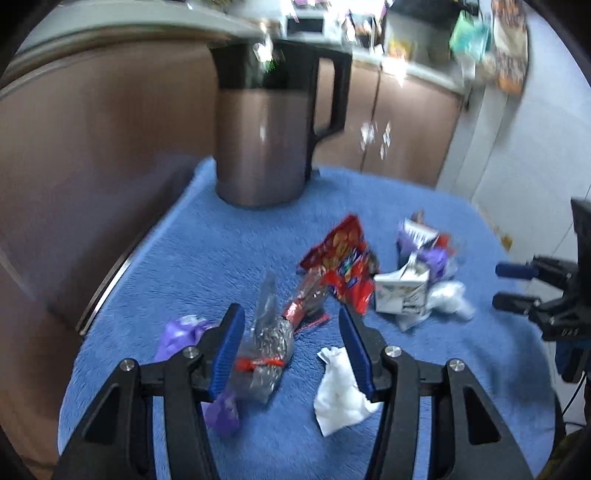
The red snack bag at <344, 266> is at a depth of 7.9 inches.
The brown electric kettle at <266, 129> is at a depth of 9.9 inches.
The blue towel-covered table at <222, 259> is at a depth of 9.7 inches.
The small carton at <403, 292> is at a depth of 7.0 inches.
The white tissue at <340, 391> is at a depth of 5.2 inches.
